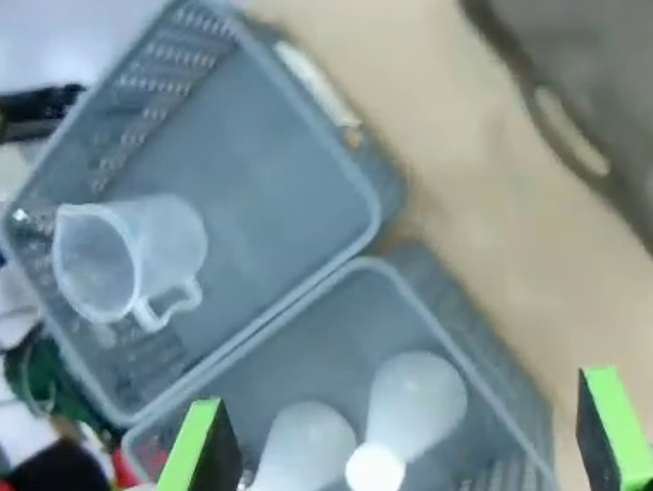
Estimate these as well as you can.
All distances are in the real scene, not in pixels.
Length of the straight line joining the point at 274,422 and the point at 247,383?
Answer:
About 5.2 cm.
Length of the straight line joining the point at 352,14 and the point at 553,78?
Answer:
About 17.3 cm.
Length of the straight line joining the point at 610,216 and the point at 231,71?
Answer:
About 34.2 cm.
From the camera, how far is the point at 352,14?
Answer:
About 49.4 cm.
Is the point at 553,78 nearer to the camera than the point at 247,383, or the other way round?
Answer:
The point at 553,78.
